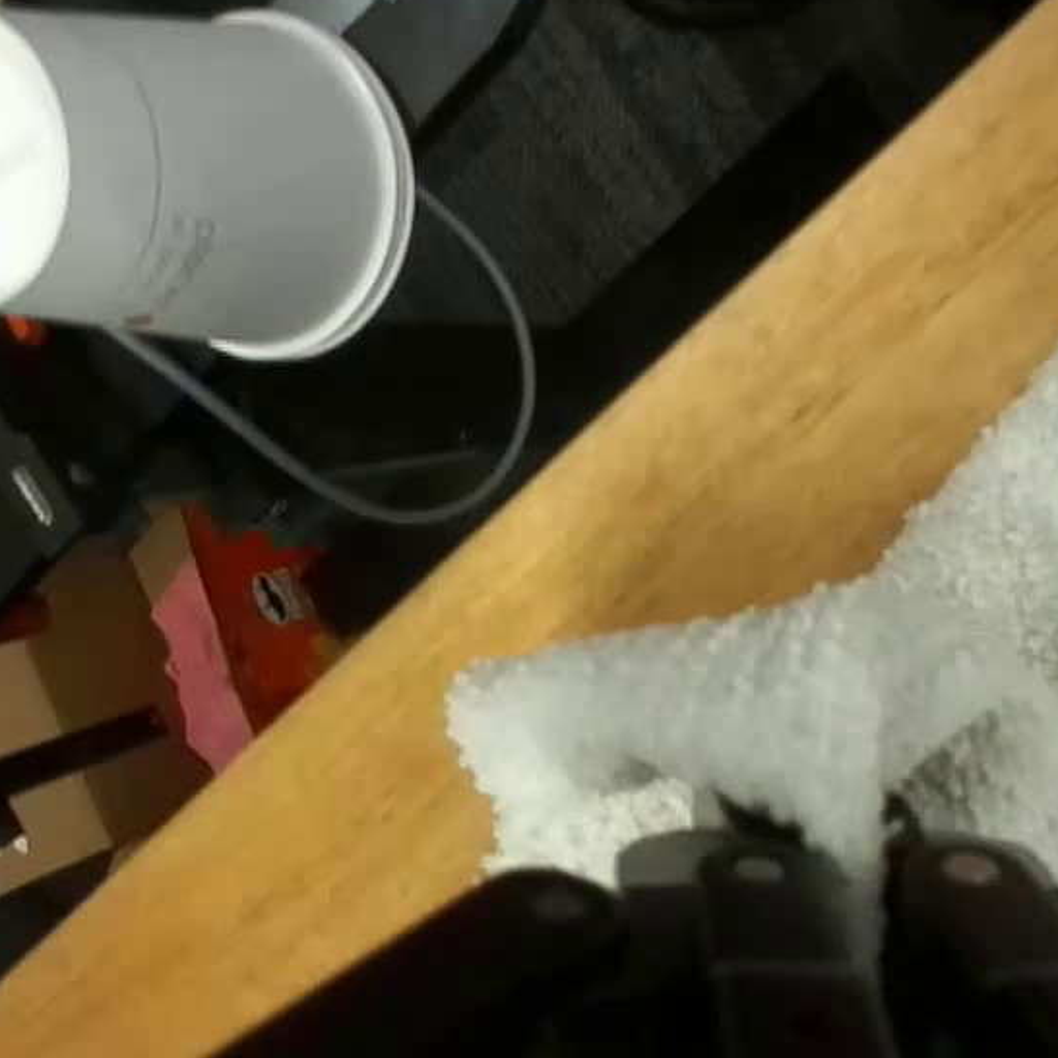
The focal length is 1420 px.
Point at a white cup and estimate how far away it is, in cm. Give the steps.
Pixel: (132, 146)
Edge pixels: (131, 330), (137, 16)
Size in the image = sqrt((137 - 131)^2 + (330 - 16)^2) = 314 px
Actual size ≈ 6.7 cm
Depth = focal length * actual size / size in the image = 1420 * 6.7 / 314 = 30.3 cm
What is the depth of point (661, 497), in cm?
22.5
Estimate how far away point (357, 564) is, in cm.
127.5
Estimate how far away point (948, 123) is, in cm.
19.4
